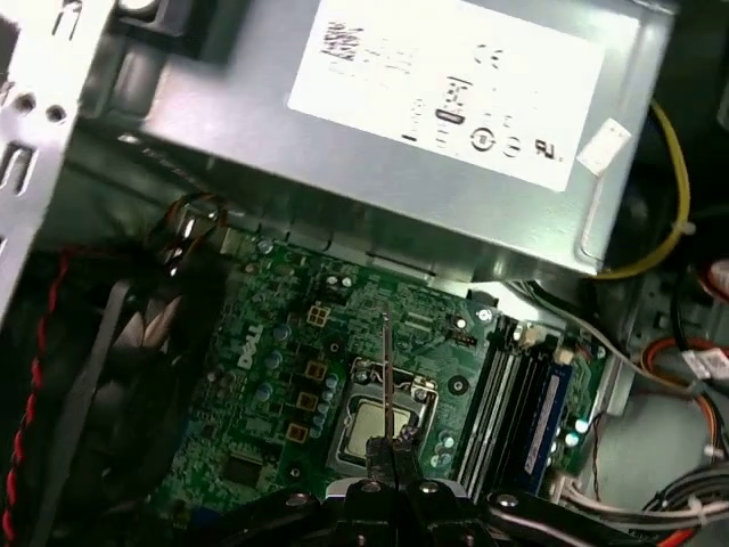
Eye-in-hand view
<question>What is the direct line distance between the spot at pixel x=46, y=496 and the grey power-supply box seen at x=376, y=103?</question>
<answer>Approximately 5.3 in.</answer>
<question>What is the direct line distance between the spot at pixel x=337, y=24 and the spot at pixel x=89, y=91?</question>
<answer>Approximately 2.6 in.</answer>
<question>What is the direct line distance between the spot at pixel x=399, y=104 and the spot at pixel x=477, y=149?</question>
<answer>Approximately 1.0 in.</answer>
